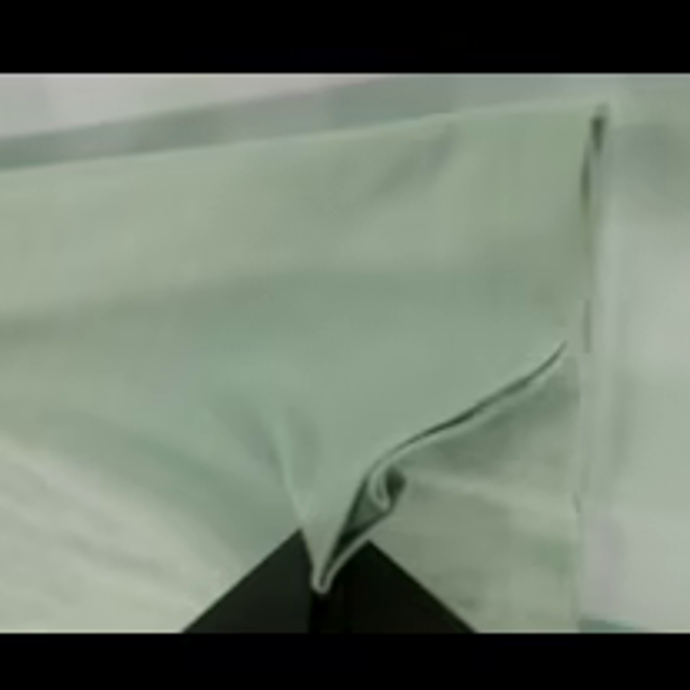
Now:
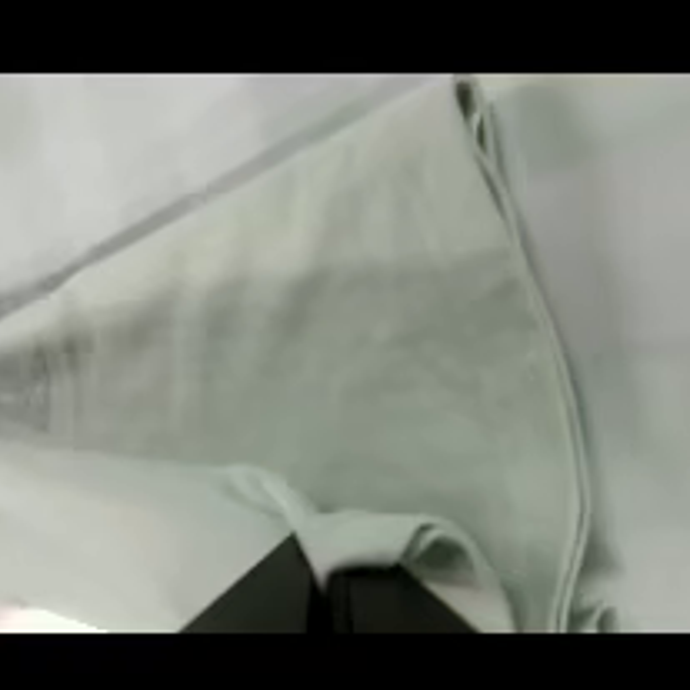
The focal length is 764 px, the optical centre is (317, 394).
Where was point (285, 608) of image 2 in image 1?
on the gripper
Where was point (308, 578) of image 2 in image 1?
on the gripper
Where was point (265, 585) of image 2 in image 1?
on the gripper
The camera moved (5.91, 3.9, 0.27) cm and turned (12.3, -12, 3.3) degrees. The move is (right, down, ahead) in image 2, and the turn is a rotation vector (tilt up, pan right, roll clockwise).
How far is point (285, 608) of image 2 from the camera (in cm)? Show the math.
In image 1: it moves with the camera, so can't triangulate
Estimated depth ≈ 14.0 cm
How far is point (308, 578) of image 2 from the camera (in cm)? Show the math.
In image 1: it moves with the camera, so can't triangulate
Estimated depth ≈ 15.7 cm
